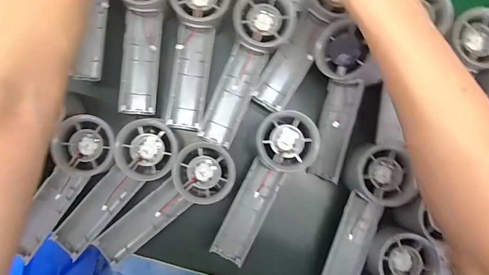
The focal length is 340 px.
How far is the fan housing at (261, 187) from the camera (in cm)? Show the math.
Edges: (302, 112), (228, 260)
Physical size ≈ 16.1 cm
Size in the image = √((302 - 228)² + (260 - 112)²) = 165 px
Depth = focal length · physical size / size in the image = 340 · 16.1 / 165 = 33.2 cm
